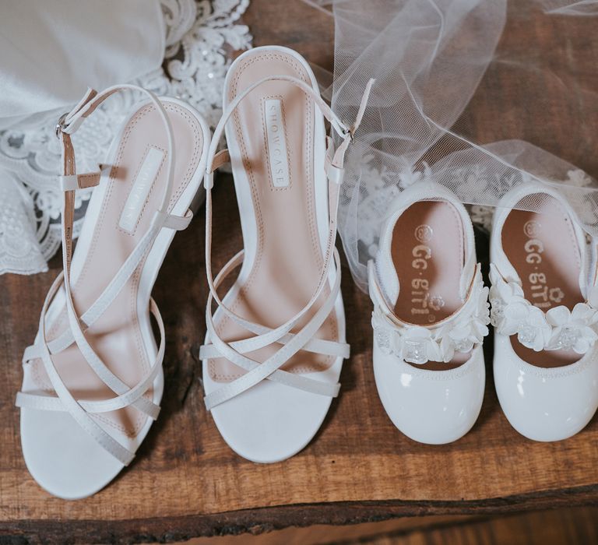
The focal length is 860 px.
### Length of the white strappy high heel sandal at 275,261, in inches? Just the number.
9.3

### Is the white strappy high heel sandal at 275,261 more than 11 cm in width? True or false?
false

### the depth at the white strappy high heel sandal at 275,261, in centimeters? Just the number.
49.9

